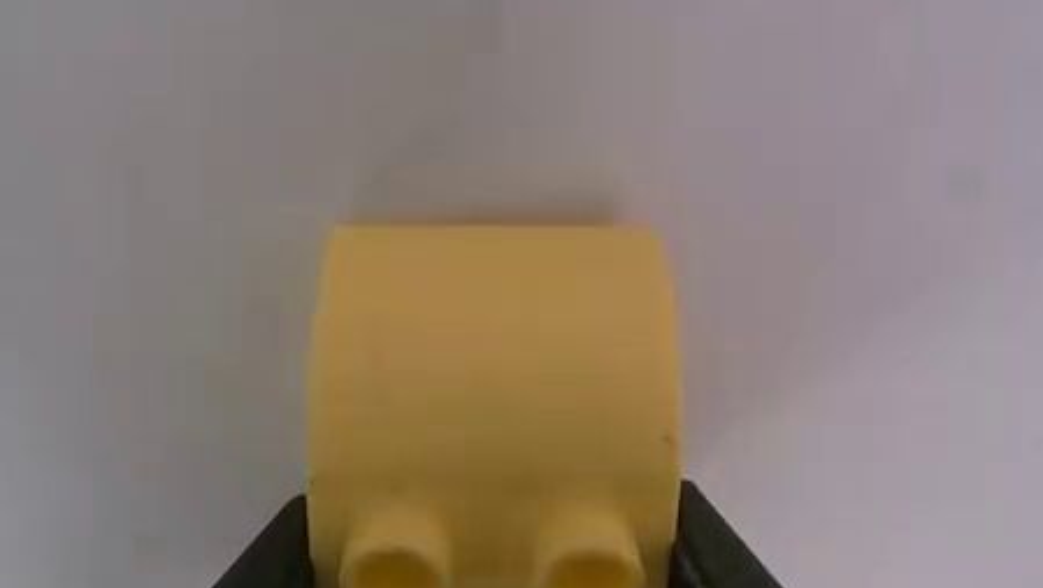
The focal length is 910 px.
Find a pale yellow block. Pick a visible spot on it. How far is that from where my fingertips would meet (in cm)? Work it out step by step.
Where the fingertips would meet: at (489, 540), depth ≈ 9.5 cm
Pale yellow block: at (493, 424), depth ≈ 7.7 cm
Forward = object depth − fingertip depth = 7.7 − 9.5 = -1.8 cm
Right of the fingertips ≈ 0.0 cm
Down from the fingertips ≈ -1.6 cm
Distance = √(forward² + right² + down²) = √((-1.8)² + 0.0² + (-1.6)²) = 2.4 cm
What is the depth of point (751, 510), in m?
0.112
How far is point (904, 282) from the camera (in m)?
0.104
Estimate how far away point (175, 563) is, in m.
0.100
